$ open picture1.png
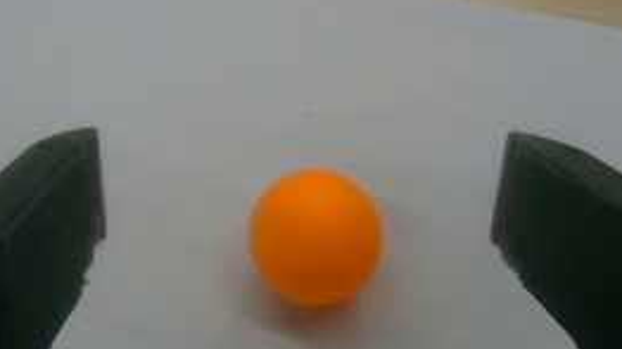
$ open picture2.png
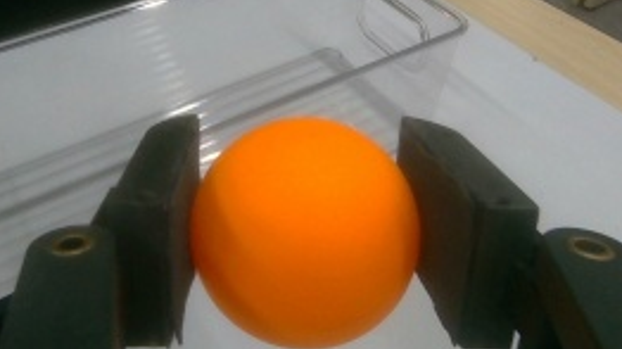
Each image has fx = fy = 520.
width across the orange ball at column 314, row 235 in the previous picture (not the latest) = 39 mm
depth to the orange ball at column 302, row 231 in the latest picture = 74 mm
